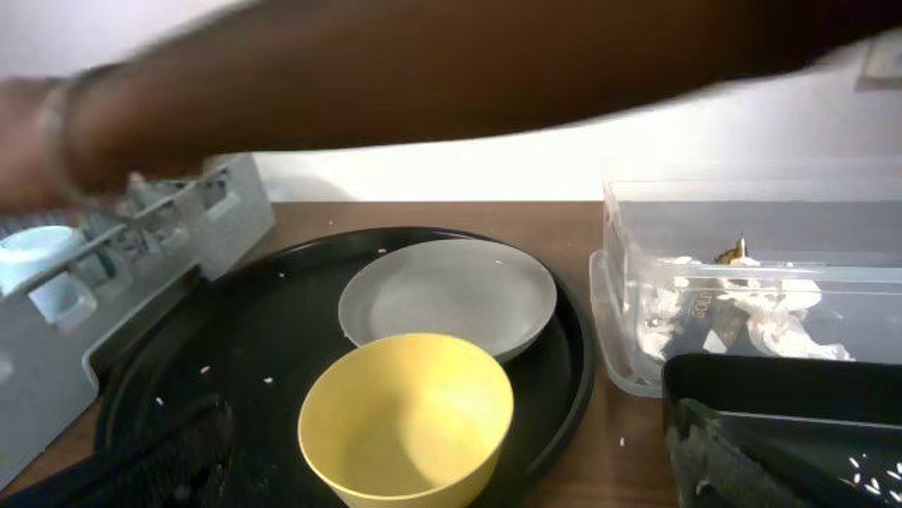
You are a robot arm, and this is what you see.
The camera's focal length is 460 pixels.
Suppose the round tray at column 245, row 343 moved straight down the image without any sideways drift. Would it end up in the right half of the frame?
no
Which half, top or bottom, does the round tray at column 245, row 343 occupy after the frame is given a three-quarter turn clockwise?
bottom
